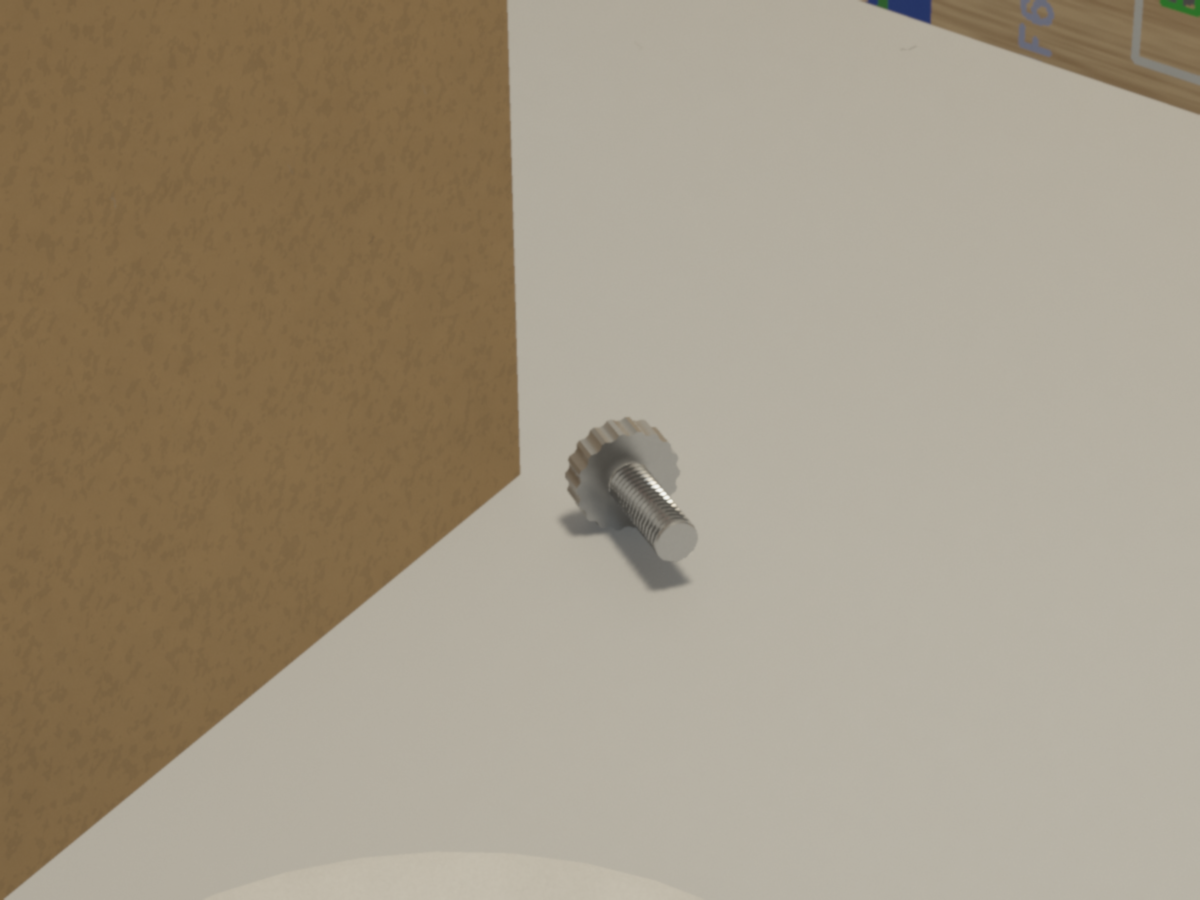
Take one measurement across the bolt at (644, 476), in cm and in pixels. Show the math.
True size ~ 2.3 cm
Opposite edges: (617, 530), (664, 437)
Apparent size = sqrt((664 - 617)**2 + (530 - 437)**2) = 104 px
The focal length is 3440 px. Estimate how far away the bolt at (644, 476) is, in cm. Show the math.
Depth = focal length * true size / apparent size = 3440 * 2.3 / 104 = 76.1 cm
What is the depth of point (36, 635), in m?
0.621
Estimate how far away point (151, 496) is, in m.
0.641
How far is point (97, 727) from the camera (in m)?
0.646
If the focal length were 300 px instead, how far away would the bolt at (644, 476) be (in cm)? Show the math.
Depth = focal length * true size / apparent size = 300 * 2.3 / 104 = 6.6 cm
